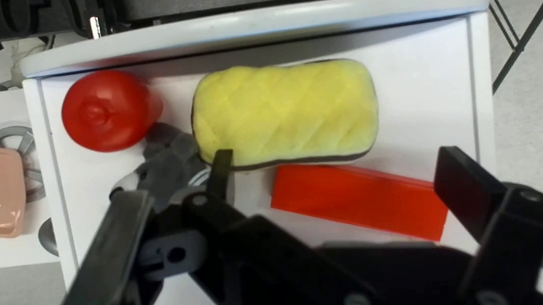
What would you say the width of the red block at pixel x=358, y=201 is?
31 mm

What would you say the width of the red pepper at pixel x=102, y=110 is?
41 mm

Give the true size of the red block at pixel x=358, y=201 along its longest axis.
91 mm

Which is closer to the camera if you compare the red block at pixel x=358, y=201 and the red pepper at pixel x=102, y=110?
the red pepper

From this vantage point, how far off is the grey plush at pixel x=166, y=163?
166 mm

